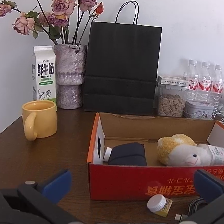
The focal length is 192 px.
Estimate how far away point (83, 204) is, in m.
0.27
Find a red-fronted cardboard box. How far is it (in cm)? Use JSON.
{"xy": [167, 183], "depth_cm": 27.6}
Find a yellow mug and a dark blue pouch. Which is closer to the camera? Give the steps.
Yellow mug: at (40, 119), depth ≈ 42.9 cm
Dark blue pouch: at (129, 155), depth ≈ 35.0 cm
Depths: 35.0 < 42.9
Closer: dark blue pouch
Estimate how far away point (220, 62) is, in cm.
75.5
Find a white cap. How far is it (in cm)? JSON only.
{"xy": [159, 205], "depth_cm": 25.7}
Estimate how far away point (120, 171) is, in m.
0.26
